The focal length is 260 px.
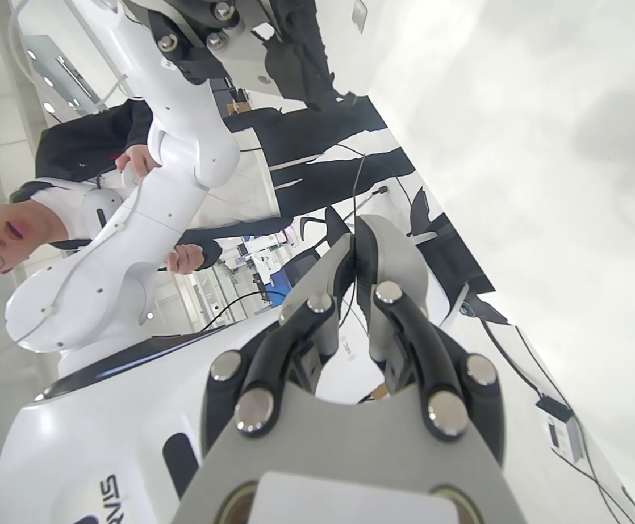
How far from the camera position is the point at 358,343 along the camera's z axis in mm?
407

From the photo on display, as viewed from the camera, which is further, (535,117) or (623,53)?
(535,117)

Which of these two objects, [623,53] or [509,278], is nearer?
[623,53]

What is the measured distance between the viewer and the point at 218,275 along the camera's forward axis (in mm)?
4799

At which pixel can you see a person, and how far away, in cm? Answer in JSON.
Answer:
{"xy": [80, 150], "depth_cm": 72.9}

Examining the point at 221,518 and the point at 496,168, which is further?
the point at 496,168

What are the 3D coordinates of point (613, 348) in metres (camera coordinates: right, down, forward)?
(0.349, 0.102, 0.264)

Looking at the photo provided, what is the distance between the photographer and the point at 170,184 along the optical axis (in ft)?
1.399

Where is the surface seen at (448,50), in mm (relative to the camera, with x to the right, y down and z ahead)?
(173, -281, 282)

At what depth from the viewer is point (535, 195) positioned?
26.6 cm

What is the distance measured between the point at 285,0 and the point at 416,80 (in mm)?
366

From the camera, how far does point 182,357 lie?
1.234 feet

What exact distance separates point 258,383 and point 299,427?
0.014m

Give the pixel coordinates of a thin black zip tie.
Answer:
[354,200]

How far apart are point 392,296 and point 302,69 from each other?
0.315 ft

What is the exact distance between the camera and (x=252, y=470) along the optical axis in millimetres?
56

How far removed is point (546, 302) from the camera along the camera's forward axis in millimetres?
315

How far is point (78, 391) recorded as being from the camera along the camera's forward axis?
1.124ft

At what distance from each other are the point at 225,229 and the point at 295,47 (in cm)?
80.7
